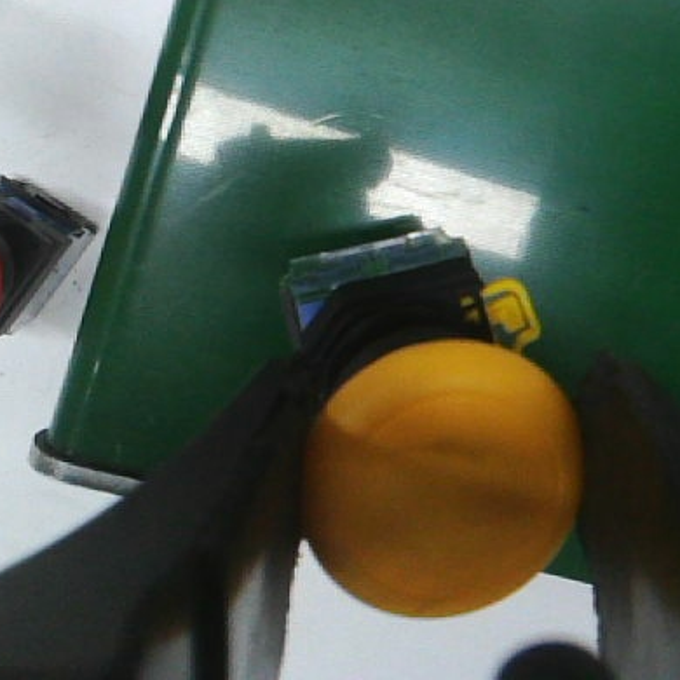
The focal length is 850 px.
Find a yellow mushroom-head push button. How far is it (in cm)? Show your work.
Location: (443, 457)
Endpoints: (304, 478), (581, 478)
Size in the image = 581 − 304 = 277 px
Actual size ≈ 3.8 cm
Distance = focal length × actual size / size in the image = 850 × 3.8 / 277 = 11.7 cm
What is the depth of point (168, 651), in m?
0.065
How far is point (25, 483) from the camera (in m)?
0.265
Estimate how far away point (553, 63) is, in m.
0.208
